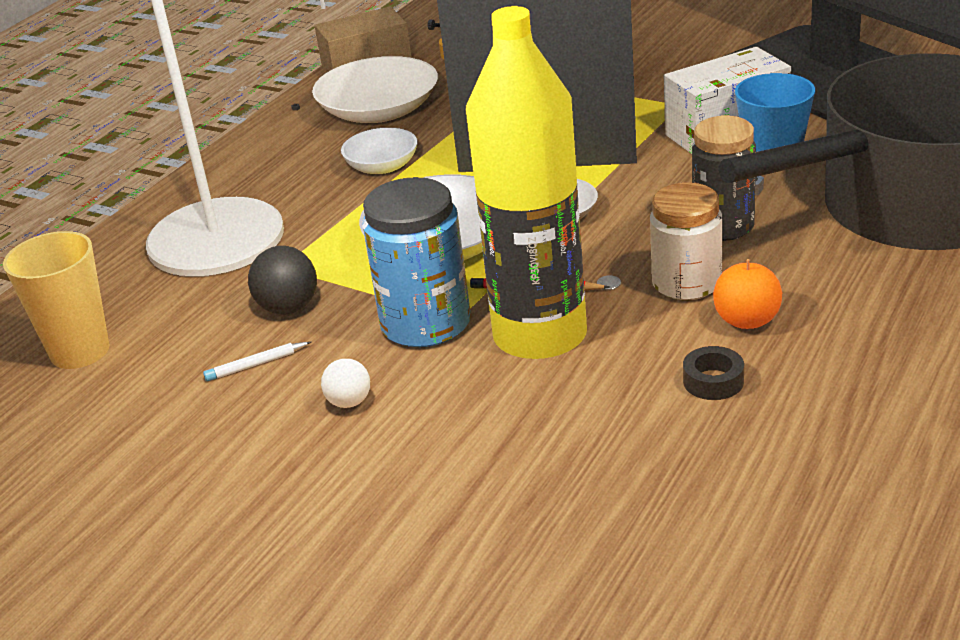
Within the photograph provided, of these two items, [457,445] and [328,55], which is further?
[328,55]

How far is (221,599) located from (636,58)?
0.98 meters

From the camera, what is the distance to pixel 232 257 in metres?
1.39

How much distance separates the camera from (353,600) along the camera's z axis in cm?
99.8

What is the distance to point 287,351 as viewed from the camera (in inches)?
49.49

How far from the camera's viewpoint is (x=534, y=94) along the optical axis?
1.09 meters

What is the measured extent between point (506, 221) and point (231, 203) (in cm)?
45.7

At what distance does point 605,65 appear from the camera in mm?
1433

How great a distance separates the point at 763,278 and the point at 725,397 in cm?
12.2

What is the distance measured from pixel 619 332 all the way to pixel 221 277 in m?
0.42

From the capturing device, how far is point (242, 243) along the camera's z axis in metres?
1.41

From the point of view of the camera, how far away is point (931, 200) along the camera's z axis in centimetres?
126.7

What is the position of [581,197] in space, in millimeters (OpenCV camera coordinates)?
(107, -129, 1427)

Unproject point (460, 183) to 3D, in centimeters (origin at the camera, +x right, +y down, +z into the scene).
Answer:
(-2.1, -14.5, 143.6)

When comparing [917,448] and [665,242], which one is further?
[665,242]

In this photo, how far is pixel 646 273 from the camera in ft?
4.32
